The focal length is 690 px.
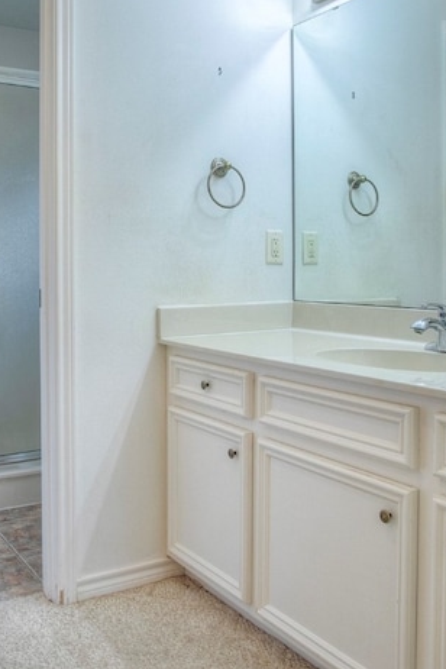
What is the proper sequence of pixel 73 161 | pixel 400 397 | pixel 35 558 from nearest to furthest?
pixel 400 397, pixel 73 161, pixel 35 558

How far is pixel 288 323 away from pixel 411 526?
115 centimetres

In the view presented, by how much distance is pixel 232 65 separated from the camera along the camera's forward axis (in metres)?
2.34

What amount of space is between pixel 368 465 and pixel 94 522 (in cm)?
98

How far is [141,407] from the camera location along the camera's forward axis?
2.26 m

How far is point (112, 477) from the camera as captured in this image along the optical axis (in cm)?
222

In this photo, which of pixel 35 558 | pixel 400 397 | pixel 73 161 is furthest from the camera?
pixel 35 558

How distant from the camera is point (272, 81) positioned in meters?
2.46

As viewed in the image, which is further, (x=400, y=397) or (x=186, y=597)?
(x=186, y=597)

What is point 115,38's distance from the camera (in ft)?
6.82

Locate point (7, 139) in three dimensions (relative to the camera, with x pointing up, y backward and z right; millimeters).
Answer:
(881, -2952, -972)

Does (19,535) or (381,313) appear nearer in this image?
(381,313)

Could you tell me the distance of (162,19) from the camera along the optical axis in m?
2.17

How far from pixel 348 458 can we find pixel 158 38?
143 centimetres

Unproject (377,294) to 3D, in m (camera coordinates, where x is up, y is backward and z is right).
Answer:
(0.14, -2.31, 0.49)

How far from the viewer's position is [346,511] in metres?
1.67

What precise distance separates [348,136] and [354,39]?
12.8 inches

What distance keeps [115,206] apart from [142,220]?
108mm

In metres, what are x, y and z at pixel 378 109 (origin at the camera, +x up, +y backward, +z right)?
(0.75, -2.29, 0.51)

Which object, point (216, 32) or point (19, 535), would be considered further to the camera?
point (19, 535)

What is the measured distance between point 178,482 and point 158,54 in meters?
1.39

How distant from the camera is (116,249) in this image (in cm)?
214

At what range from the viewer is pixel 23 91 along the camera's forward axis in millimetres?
2970
